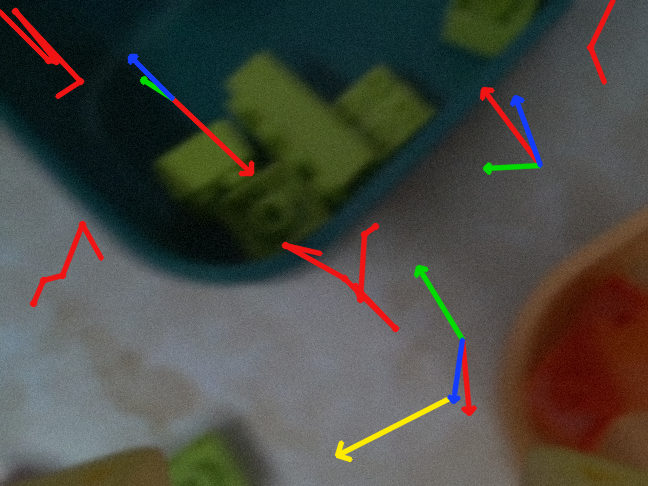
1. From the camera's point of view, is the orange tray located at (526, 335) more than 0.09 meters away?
Yes.
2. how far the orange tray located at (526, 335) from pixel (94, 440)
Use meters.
0.173 meters.
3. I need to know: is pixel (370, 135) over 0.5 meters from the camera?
No.
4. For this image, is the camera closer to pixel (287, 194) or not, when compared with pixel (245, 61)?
Yes.
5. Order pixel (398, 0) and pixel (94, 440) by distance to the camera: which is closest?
Pixel (94, 440).
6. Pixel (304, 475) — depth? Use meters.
0.205 meters.
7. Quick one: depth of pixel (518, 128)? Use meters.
0.235 meters.
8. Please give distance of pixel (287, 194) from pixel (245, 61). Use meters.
0.080 meters.
